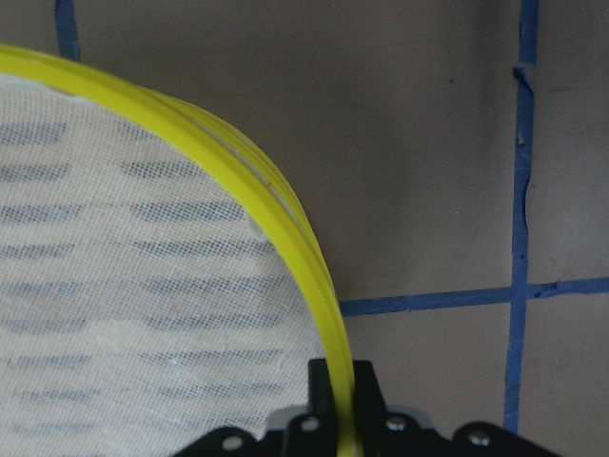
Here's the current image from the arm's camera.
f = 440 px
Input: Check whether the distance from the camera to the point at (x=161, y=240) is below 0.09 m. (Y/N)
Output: N
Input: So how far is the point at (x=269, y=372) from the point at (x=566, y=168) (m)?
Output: 0.201 m
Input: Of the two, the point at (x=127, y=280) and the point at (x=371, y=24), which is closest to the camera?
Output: the point at (x=127, y=280)
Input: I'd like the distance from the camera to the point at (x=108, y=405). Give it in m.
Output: 0.201 m
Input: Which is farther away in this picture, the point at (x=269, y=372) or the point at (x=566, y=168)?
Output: the point at (x=566, y=168)
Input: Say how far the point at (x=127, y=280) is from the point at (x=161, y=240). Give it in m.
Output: 0.025 m
